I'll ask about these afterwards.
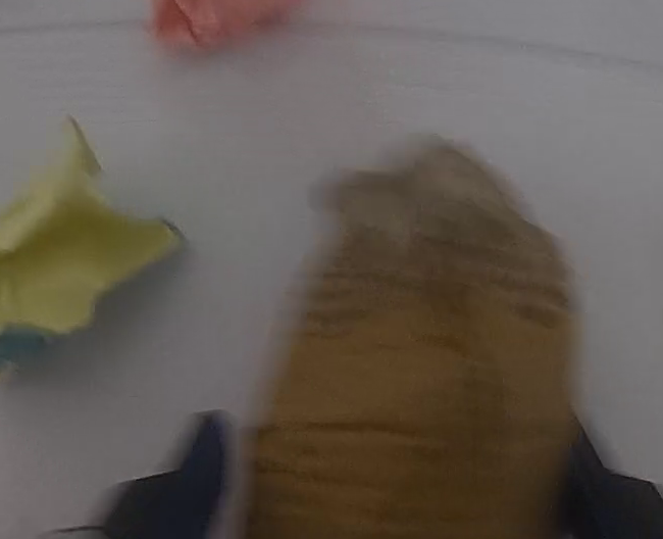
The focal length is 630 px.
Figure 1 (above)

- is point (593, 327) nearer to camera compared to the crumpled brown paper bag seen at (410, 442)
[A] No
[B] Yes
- [A] No
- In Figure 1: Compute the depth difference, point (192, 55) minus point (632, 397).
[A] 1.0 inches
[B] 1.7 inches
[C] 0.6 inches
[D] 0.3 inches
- [B] 1.7 inches
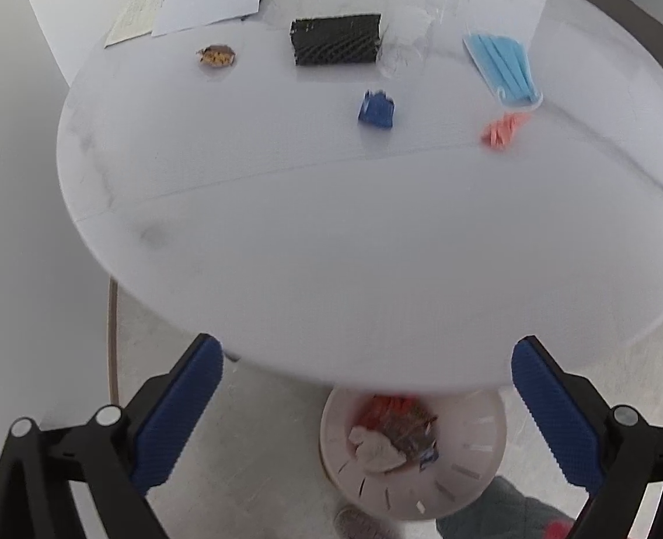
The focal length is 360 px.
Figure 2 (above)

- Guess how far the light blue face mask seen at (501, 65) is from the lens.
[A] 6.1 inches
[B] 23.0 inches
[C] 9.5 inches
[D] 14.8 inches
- [D] 14.8 inches
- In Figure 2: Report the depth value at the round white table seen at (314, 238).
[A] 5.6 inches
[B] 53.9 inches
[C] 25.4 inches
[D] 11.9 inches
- [D] 11.9 inches
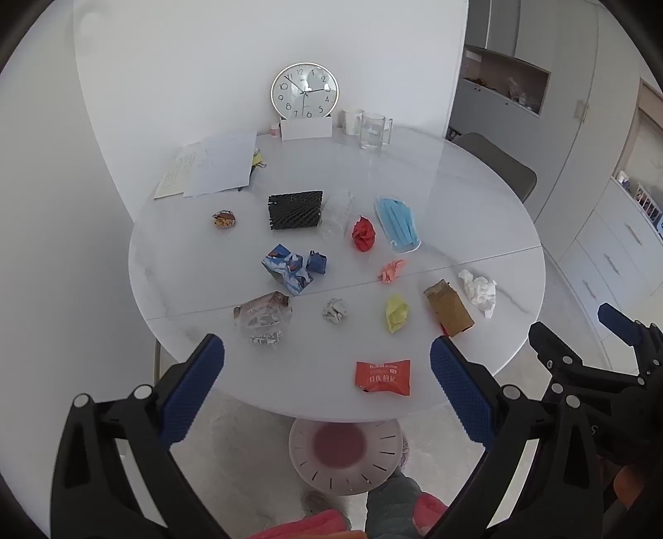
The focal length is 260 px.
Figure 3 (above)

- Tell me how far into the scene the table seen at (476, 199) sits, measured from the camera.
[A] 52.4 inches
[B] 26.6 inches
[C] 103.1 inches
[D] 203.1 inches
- [B] 26.6 inches
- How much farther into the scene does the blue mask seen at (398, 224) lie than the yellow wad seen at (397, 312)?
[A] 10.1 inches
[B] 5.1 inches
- [B] 5.1 inches
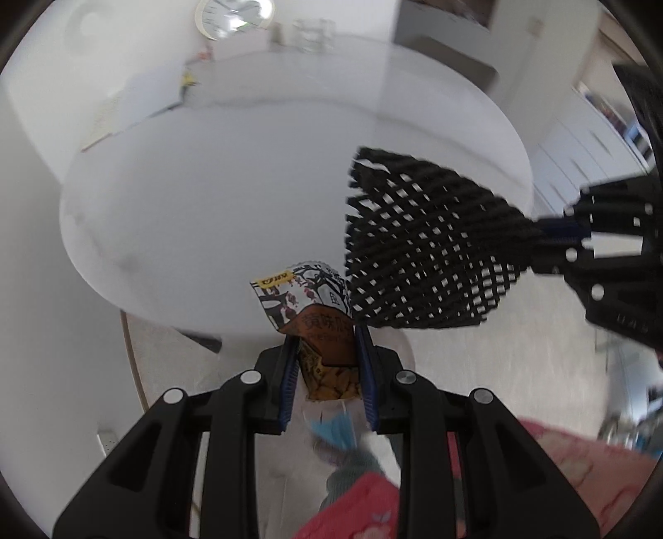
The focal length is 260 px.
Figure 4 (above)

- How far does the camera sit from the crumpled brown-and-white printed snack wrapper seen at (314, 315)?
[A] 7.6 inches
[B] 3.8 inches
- [B] 3.8 inches
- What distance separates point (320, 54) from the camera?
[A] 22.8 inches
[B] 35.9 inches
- [A] 22.8 inches
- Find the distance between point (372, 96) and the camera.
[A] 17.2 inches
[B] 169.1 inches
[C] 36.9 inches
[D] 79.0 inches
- [A] 17.2 inches
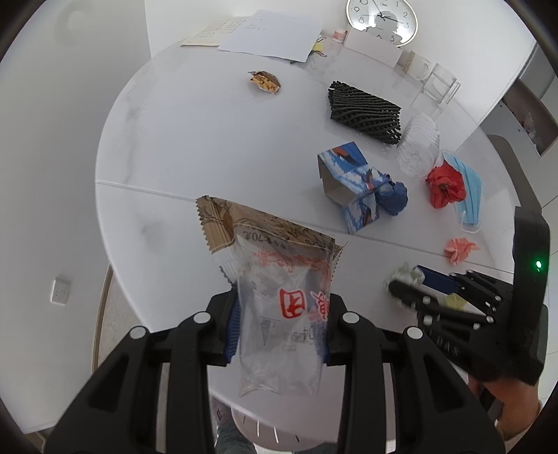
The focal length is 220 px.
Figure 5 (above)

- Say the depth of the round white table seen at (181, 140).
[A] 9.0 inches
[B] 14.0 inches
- [A] 9.0 inches
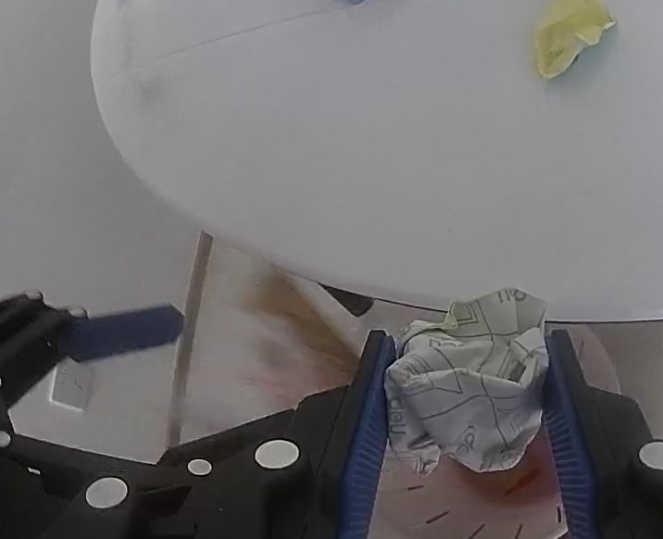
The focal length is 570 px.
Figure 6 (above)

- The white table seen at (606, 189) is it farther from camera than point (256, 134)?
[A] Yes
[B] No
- [B] No
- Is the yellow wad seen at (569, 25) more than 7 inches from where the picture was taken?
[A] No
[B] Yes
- [B] Yes
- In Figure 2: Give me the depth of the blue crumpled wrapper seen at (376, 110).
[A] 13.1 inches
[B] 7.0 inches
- [A] 13.1 inches
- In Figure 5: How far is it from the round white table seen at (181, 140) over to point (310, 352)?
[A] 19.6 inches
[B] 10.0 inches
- [B] 10.0 inches
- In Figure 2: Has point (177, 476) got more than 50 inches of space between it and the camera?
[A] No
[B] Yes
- [A] No
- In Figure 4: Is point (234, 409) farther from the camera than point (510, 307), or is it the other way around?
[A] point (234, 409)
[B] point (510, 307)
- [B] point (510, 307)
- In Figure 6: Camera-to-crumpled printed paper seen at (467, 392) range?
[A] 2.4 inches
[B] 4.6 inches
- [B] 4.6 inches
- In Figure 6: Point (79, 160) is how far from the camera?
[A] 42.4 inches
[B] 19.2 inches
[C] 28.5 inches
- [A] 42.4 inches
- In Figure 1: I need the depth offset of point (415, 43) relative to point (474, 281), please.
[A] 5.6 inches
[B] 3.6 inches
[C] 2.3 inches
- [C] 2.3 inches
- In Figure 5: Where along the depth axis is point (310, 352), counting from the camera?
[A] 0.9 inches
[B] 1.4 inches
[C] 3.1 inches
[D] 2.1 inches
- [C] 3.1 inches
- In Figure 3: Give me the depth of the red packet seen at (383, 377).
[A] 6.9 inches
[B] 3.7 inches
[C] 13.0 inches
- [C] 13.0 inches
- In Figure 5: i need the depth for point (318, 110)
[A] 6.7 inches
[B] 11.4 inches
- [B] 11.4 inches
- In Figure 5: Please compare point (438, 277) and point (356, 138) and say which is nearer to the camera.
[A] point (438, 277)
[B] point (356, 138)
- [A] point (438, 277)
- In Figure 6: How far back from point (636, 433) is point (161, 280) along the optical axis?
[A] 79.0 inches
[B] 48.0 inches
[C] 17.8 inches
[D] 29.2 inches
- [B] 48.0 inches
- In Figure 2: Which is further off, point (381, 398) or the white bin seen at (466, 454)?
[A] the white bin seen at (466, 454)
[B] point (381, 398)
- [B] point (381, 398)
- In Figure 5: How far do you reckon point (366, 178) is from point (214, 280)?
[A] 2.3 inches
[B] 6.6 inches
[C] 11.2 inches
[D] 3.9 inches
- [B] 6.6 inches
